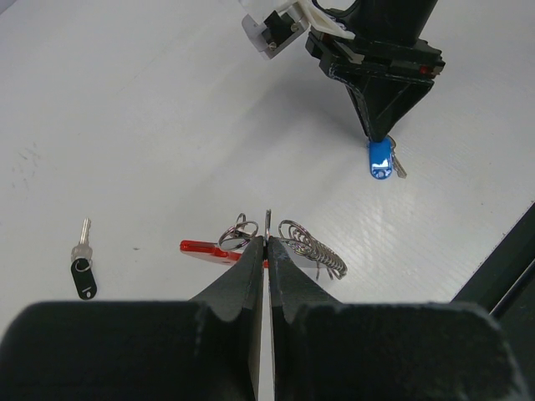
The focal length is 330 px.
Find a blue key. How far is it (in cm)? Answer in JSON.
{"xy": [381, 164], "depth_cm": 34.0}
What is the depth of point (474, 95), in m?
0.353
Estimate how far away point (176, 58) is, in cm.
41.9
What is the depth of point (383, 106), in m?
0.295
